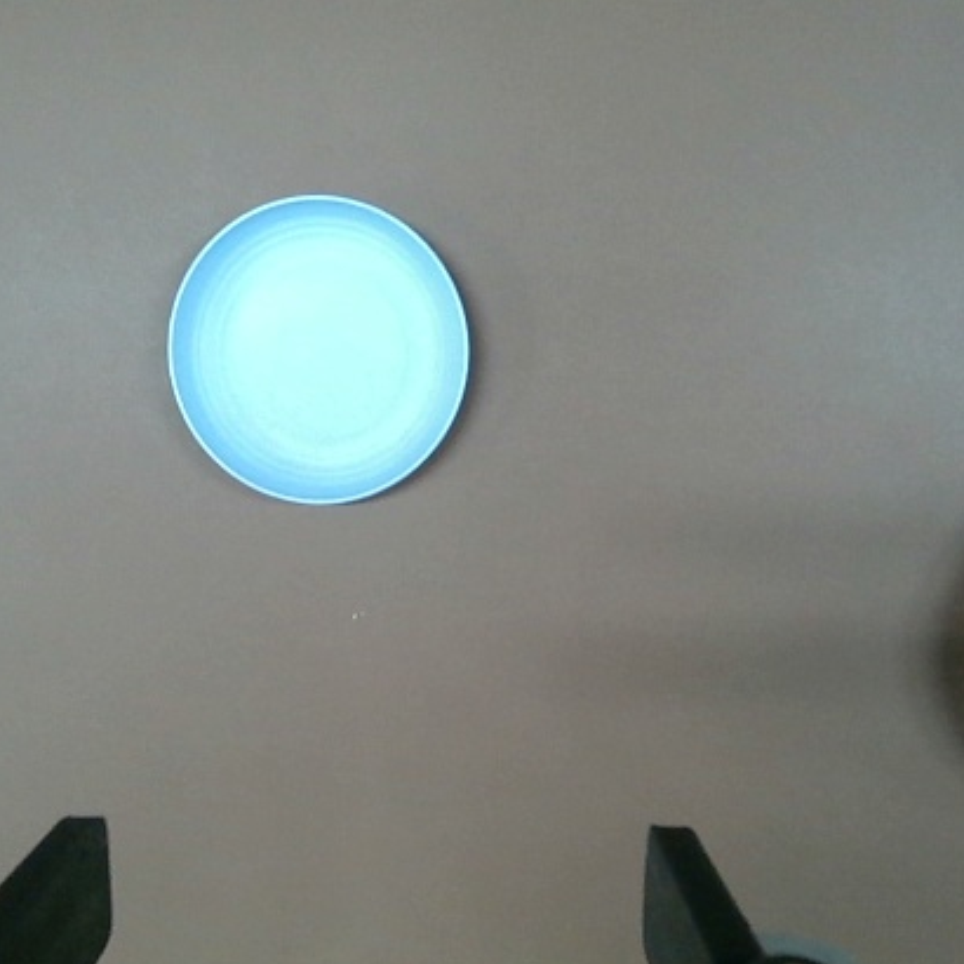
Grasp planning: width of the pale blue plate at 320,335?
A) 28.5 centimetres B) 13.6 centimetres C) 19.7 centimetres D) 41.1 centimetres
C
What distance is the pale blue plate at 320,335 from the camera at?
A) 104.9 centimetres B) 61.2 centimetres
B
